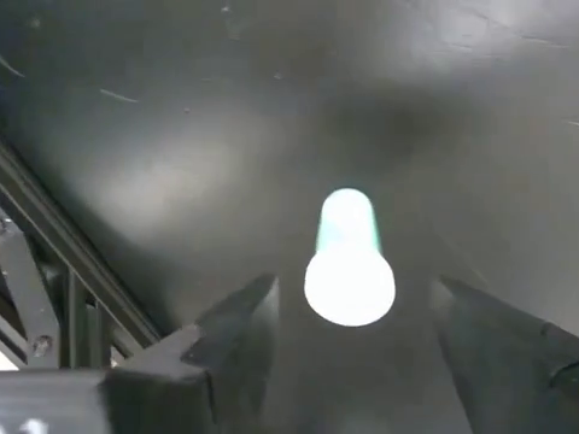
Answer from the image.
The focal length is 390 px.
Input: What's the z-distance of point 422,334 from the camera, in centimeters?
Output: The depth is 20.3 cm.
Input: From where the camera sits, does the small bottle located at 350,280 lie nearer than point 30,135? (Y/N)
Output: Y
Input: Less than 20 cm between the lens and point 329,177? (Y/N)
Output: Y
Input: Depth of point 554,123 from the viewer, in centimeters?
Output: Point 554,123 sits about 14.8 cm away.
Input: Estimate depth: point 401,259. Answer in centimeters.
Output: About 18.4 cm.
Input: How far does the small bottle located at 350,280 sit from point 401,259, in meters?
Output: Somewhere around 0.077 m.
